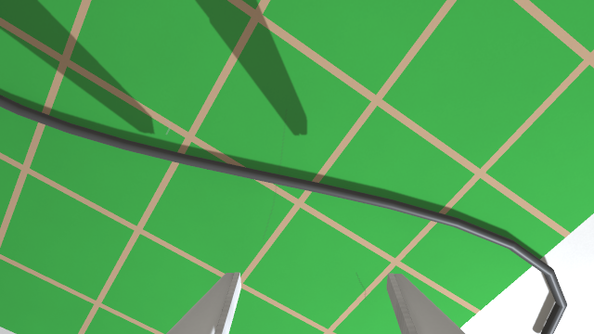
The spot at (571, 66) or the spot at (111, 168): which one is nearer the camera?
spot at (571, 66)
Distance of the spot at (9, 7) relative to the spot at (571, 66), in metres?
0.197
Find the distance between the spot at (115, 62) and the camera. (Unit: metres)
0.118
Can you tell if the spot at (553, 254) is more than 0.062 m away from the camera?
Yep.
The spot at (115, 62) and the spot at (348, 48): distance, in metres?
0.085
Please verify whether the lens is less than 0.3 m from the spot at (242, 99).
Yep.
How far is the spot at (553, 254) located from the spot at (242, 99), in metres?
0.148
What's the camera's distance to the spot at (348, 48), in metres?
0.113
